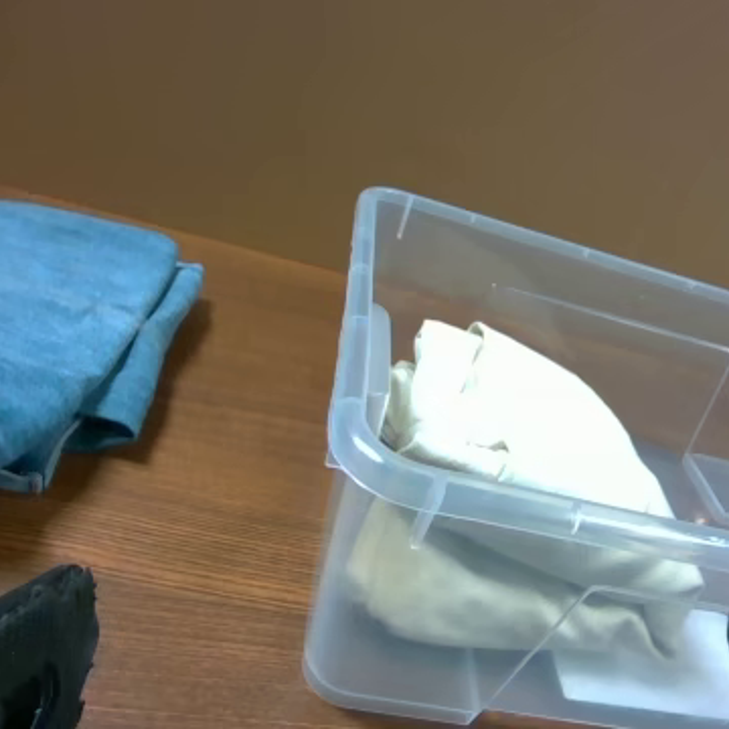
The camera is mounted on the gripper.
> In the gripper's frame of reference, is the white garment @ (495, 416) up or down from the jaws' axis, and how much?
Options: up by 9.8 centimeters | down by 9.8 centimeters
down by 9.8 centimeters
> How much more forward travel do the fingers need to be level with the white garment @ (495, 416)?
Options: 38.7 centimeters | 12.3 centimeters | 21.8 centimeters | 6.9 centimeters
21.8 centimeters
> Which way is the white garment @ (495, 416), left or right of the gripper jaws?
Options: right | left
right
